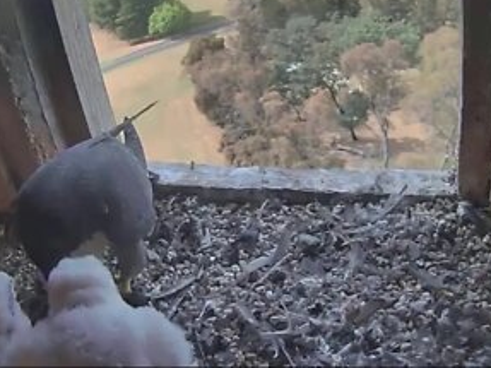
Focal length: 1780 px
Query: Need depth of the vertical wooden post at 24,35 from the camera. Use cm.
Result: About 375.8 centimetres.
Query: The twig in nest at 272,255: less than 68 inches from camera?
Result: no
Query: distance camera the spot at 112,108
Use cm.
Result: Roughly 369.3 centimetres.
